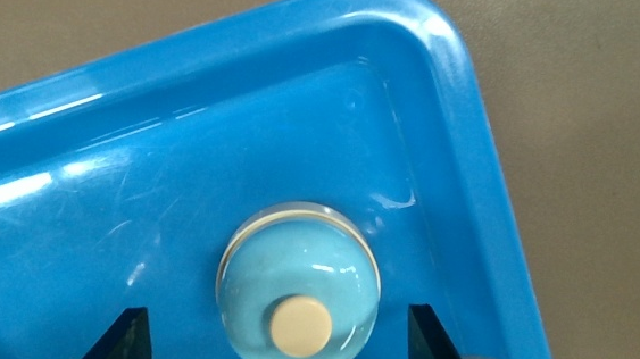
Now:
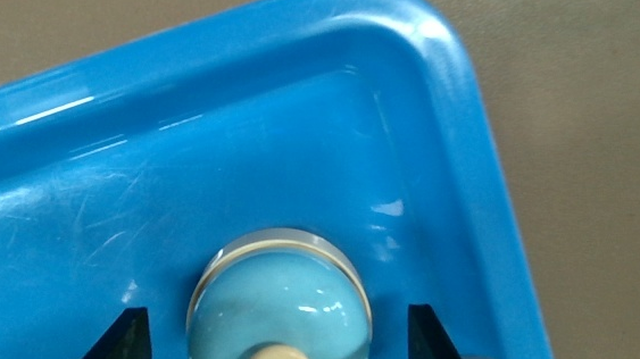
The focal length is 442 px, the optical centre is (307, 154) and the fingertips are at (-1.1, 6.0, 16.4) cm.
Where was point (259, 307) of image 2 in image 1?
[281, 266]
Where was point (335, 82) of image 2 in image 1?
[350, 71]
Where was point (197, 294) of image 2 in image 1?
[225, 258]
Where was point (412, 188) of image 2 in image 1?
[417, 168]
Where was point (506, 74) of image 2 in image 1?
[502, 66]
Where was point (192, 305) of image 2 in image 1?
[221, 268]
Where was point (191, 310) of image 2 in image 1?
[220, 273]
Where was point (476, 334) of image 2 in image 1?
[478, 320]
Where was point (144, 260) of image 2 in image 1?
[177, 229]
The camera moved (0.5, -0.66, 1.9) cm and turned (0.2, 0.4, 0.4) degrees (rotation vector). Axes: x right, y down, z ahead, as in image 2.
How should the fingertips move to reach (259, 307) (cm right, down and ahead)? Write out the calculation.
In image 1: (281, 266)
Lens distortion: small
With the camera's turn undone = (281, 266) rotated by (-0.2, -0.4, -0.4) degrees = (279, 268)
Parallax in y = 268 - 307 = -39 px
Pixels from centre = 268 - 154 = 114 px
Depth = (focal length * move down - pixels from centre * move ahead) / parallax = (442 * (-0.66) - 114 * 1.9) / (-39) = (-291.72 - 216.6) / (-39) = -508.32 / (-39) = 13.0 cm
Right of the camera = (x - centre x) * depth / focal length = (259 - 307) * 13.0 / 442 = -1.4 cm
Down from the camera = (y - centre y) * depth / focal length = (307 - 154) * 13.0 / 442 = 4.5 cm
From the fingertips = (right, down, depth) - fingertips = (-1.4, 4.5, 13.0) - (-1.1, 6.0, 16.4) = (-0.3, -1.5, -3.4) cm
Between the fingers? maybe
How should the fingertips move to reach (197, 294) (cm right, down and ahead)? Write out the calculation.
In image 1: (225, 258)
Lens distortion: small
With the camera's turn undone = (225, 258) rotated by (-0.2, -0.4, -0.4) degrees = (222, 260)
Parallax in y = 260 - 294 = -34 px
Pixels from centre = 260 - 154 = 106 px
Depth = (focal length * move down - pixels from centre * move ahead) / parallax = (442 * (-0.66) - 106 * 1.9) / (-34) = (-291.72 - 201.4) / (-34) = -493.12 / (-34) = 14.5 cm
Right of the camera = (x - centre x) * depth / focal length = (197 - 307) * 14.5 / 442 = -3.6 cm
Down from the camera = (y - centre y) * depth / focal length = (294 - 154) * 14.5 / 442 = 4.6 cm
From the fingertips = (right, down, depth) - fingertips = (-3.6, 4.6, 14.5) - (-1.1, 6.0, 16.4) = (-2.5, -1.4, -1.9) cm
Between the fingers? maybe
